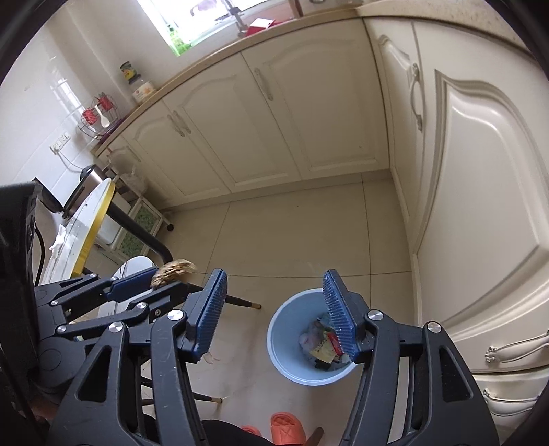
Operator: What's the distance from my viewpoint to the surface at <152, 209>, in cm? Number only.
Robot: 127.9
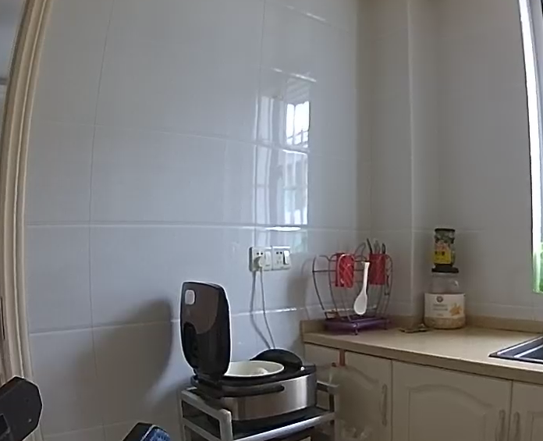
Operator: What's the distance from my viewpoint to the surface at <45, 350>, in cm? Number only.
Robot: 126.6
